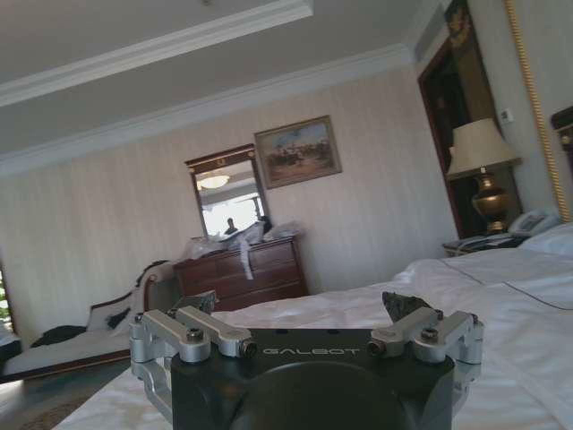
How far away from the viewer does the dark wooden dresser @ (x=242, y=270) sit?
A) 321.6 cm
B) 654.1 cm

A

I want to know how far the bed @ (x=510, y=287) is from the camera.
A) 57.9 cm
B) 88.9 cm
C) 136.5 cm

B

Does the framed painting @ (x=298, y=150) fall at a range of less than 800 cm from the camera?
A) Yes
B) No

A

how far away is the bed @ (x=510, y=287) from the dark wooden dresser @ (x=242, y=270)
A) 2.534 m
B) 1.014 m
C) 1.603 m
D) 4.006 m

A

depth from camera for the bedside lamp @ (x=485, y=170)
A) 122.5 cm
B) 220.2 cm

B

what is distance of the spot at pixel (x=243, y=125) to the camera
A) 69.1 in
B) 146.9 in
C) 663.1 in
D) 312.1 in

B

